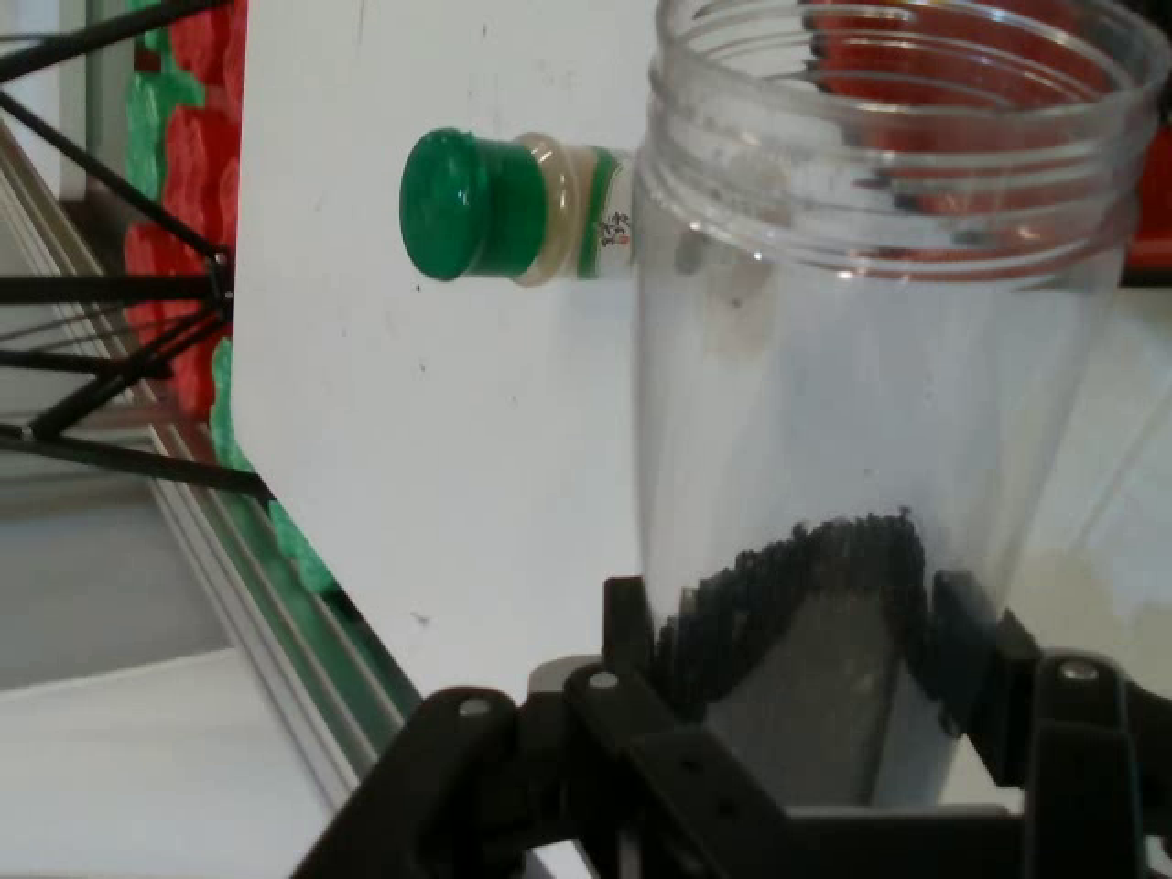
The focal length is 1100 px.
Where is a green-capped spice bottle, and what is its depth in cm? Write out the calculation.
Location: (531, 209)
Endpoints: (513, 278), (521, 136)
Apparent span = sqrt((521 - 513)**2 + (278 - 136)**2) = 142 px
Physical span ~ 3.6 cm
Depth = focal length * physical span / apparent span = 1100 * 3.6 / 142 = 27.9 cm
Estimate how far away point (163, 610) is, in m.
0.910
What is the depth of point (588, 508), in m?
0.410
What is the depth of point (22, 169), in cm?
166.9
